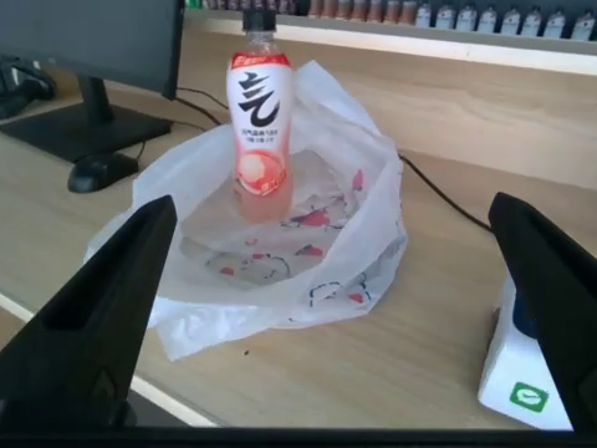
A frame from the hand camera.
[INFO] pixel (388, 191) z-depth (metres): 0.31
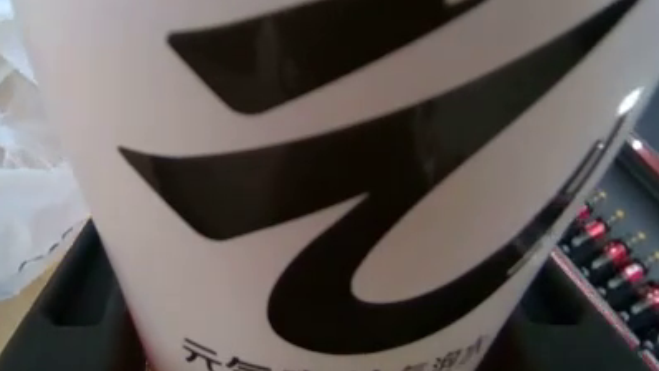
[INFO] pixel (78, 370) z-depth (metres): 0.07
